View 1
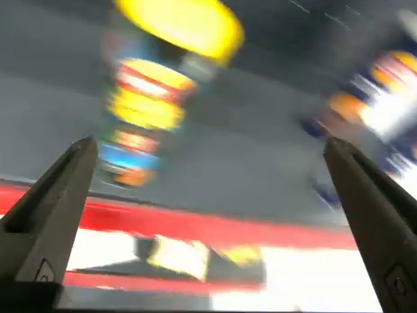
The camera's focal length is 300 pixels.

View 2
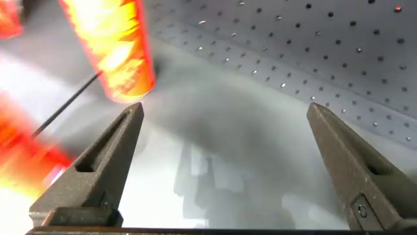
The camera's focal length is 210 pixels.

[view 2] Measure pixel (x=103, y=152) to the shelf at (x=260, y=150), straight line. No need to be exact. 233 mm
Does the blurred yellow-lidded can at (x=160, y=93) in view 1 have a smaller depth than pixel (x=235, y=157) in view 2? yes
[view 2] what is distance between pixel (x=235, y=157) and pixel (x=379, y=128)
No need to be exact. 226 mm
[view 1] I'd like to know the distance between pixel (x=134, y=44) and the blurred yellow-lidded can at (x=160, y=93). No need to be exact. 38 mm
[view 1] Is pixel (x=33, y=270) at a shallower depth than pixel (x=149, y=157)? yes
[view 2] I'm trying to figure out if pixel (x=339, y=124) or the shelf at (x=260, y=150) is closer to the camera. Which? pixel (x=339, y=124)
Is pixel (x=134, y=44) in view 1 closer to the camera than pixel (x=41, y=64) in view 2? yes
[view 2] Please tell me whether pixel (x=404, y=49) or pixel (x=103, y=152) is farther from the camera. pixel (x=404, y=49)
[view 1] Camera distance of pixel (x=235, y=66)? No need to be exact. 546 mm
